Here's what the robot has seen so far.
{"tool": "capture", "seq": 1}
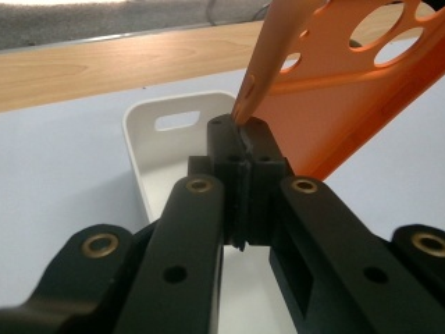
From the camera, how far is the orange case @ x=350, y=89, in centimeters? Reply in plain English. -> The range from the camera to the orange case @ x=350, y=89 is 13.8 cm.
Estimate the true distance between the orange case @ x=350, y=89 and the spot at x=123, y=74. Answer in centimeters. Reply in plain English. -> The straight-line distance between the orange case @ x=350, y=89 and the spot at x=123, y=74 is 30.4 cm.
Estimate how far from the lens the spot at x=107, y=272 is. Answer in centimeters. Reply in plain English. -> The z-distance from the camera to the spot at x=107, y=272 is 5.6 cm.
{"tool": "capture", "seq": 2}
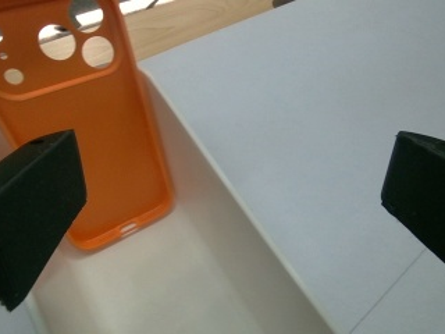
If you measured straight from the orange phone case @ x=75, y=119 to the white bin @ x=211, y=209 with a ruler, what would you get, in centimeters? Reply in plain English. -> The Euclidean distance from the orange phone case @ x=75, y=119 to the white bin @ x=211, y=209 measures 9.2 cm.
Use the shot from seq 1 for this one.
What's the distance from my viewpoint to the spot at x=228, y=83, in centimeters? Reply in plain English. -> The spot at x=228, y=83 has a depth from the camera of 37.4 cm.
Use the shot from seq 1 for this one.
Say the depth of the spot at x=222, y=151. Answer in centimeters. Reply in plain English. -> The spot at x=222, y=151 lies at roughly 9.6 cm from the camera.
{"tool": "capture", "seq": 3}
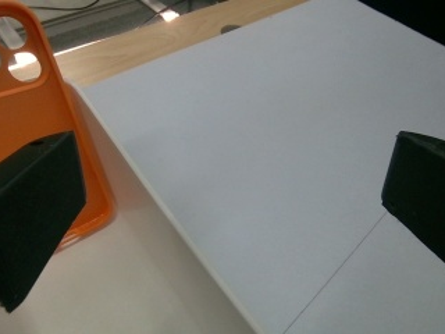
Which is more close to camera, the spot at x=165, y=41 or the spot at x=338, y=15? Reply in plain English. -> In the depth comparison of the spot at x=165, y=41 and the spot at x=338, y=15, the closer one is the spot at x=165, y=41.
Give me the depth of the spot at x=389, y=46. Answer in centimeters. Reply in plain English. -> In this image, the depth of the spot at x=389, y=46 is roughly 46.6 cm.
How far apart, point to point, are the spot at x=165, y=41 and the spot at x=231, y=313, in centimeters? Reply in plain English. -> The actual distance between the spot at x=165, y=41 and the spot at x=231, y=313 is close to 39.3 cm.
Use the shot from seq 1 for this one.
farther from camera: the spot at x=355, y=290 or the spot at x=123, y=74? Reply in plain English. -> Between the spot at x=355, y=290 and the spot at x=123, y=74, the greater distance from the camera belongs to the spot at x=123, y=74.
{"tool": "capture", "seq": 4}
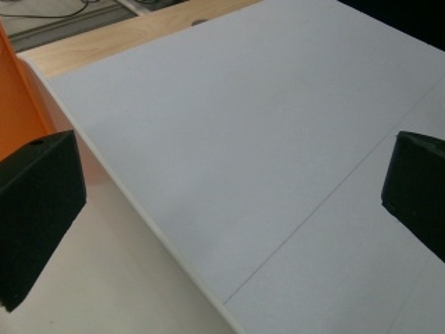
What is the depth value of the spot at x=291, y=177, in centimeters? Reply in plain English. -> Relative to the camera, the spot at x=291, y=177 sits at a depth of 29.0 cm.
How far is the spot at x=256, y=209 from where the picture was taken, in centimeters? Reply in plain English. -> The depth of the spot at x=256, y=209 is 26.2 cm.
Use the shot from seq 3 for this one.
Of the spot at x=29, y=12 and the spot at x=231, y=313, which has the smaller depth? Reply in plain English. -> The nearer to the camera, of the spot at x=29, y=12 and the spot at x=231, y=313, is the spot at x=231, y=313.
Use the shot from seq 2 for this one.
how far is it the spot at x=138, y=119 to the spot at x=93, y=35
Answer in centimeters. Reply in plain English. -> The spot at x=93, y=35 lies at a distance from the spot at x=138, y=119 of about 5.1 cm.
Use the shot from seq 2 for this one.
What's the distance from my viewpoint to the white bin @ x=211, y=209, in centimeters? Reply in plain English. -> From where the picture was taken, the white bin @ x=211, y=209 is about 17.4 cm away.
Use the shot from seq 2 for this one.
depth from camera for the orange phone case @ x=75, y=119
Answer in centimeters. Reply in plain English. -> Measured from the camera, the orange phone case @ x=75, y=119 is 16.6 cm away.
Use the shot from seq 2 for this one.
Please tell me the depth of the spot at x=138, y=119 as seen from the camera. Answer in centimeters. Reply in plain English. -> The camera's distance to the spot at x=138, y=119 comes out to 18.4 cm.
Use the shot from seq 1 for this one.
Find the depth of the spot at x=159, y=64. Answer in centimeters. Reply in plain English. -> The spot at x=159, y=64 appears at a camera distance of 38.8 cm.
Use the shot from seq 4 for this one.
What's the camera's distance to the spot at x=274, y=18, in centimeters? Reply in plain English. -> The camera is separated from the spot at x=274, y=18 by 48.5 cm.
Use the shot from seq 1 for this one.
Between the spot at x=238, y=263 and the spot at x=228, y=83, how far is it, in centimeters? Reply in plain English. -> The straight-line distance between the spot at x=228, y=83 and the spot at x=238, y=263 is 21.5 cm.
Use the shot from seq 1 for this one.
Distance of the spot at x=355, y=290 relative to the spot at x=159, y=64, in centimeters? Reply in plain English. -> A string stretched from the spot at x=159, y=64 to the spot at x=355, y=290 would measure 38.5 cm.
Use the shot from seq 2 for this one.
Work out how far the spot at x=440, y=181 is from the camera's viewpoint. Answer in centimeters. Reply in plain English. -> The spot at x=440, y=181 sits 7.2 cm from the camera.
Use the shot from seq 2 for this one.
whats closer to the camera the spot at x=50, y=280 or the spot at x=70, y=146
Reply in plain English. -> Looking at the spot at x=50, y=280 and the spot at x=70, y=146, the camera sits closer to the spot at x=70, y=146.
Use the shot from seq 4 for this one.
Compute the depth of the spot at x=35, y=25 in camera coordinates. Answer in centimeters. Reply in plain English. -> The camera is separated from the spot at x=35, y=25 by 138.6 cm.
